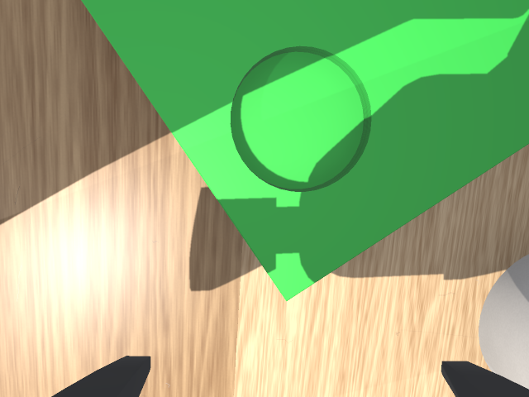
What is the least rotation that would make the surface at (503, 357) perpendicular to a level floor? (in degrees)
7°
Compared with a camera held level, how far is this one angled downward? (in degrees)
80°
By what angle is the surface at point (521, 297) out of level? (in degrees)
82°
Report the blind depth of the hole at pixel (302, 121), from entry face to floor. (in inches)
0.3 inches
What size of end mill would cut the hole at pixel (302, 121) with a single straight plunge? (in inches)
2.1 inches
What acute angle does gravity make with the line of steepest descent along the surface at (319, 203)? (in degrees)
90°
